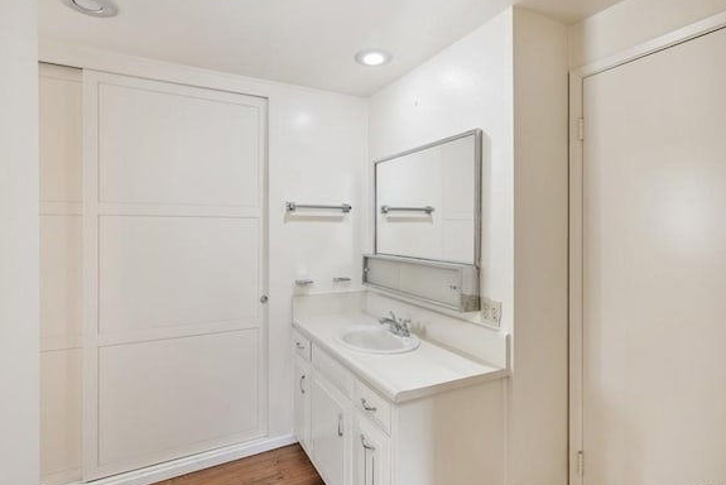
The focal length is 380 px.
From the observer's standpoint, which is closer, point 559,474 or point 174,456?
point 559,474

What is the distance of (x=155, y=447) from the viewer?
2116mm

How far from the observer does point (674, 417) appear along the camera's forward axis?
1448 mm

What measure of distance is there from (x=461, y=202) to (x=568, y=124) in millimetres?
575

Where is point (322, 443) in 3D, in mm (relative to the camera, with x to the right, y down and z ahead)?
(-218, 1067, 2038)

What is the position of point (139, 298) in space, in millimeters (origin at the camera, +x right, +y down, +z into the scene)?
(-1241, 310, 2075)

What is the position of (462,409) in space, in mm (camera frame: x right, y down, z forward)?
(400, 675, 1569)

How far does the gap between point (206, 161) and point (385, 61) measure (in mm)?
1177

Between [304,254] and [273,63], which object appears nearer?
[273,63]

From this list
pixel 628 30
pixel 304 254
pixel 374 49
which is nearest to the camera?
pixel 628 30

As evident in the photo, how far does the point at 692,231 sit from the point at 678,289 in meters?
0.21

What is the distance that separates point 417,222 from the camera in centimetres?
219

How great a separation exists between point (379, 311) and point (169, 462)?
149 centimetres

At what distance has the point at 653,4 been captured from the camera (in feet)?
4.73

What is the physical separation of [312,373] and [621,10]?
2.22 m

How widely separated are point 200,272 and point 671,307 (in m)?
2.23

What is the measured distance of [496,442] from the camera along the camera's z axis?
1651 mm

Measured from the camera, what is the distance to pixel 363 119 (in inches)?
105

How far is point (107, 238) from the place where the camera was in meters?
1.99

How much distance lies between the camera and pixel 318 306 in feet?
8.24

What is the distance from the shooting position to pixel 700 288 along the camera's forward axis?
4.50 feet

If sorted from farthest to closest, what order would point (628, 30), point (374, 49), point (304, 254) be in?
point (304, 254)
point (374, 49)
point (628, 30)

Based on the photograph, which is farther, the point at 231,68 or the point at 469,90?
the point at 231,68
